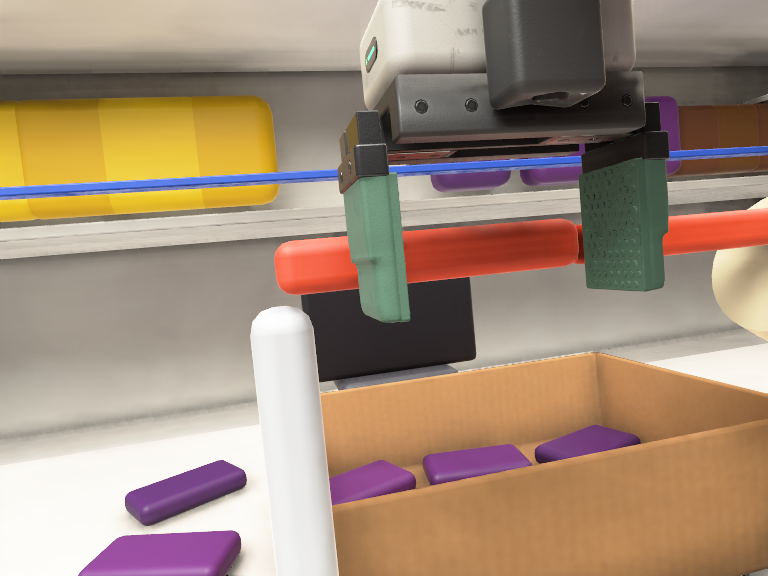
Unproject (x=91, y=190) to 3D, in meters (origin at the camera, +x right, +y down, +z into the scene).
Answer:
(-0.457, -0.152, 0.809)

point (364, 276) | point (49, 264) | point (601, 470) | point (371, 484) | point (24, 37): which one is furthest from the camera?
point (49, 264)

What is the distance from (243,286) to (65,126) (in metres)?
0.54

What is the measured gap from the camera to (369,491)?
50.4cm

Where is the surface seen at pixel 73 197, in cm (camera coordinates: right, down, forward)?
(-67.3, -19.6, 112.3)

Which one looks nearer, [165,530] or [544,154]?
[544,154]

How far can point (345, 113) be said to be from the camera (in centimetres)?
143.3

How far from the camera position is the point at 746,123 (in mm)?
1515

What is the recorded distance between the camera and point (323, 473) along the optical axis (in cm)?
24.8

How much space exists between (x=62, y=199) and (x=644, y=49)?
1.57 meters

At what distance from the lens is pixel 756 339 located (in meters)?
1.58

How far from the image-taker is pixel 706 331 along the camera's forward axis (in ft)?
5.68

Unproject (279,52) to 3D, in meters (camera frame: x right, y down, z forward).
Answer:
(-0.256, -0.577, 1.267)

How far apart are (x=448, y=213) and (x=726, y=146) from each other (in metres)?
0.95

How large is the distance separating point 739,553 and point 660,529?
0.234 feet

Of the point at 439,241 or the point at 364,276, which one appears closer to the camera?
the point at 364,276

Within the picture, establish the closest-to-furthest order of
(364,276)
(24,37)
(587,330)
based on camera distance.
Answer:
1. (364,276)
2. (24,37)
3. (587,330)

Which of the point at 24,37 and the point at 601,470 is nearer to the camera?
the point at 601,470

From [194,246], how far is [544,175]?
3.056 feet

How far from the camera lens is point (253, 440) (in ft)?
2.54

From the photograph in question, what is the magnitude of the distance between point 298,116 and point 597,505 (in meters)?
1.28

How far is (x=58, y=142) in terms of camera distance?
111.1cm

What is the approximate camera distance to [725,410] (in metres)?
0.47
